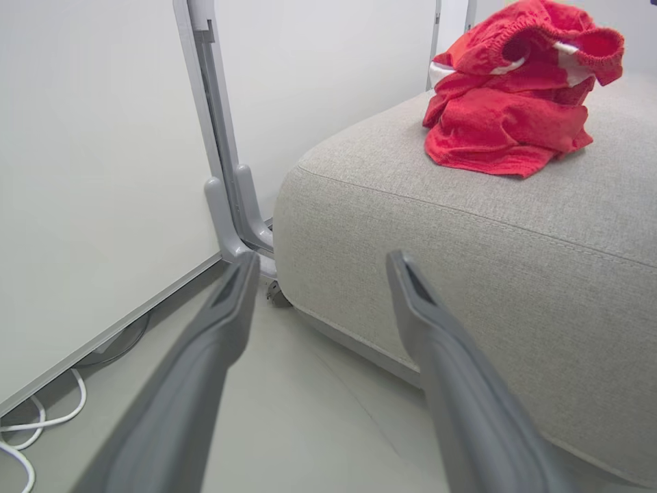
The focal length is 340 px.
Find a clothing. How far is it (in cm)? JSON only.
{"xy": [516, 72], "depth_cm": 32.8}
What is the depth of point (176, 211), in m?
0.599
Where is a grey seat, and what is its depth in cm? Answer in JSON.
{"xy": [595, 262], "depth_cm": 26.6}
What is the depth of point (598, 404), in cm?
28.7
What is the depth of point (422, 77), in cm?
136.9
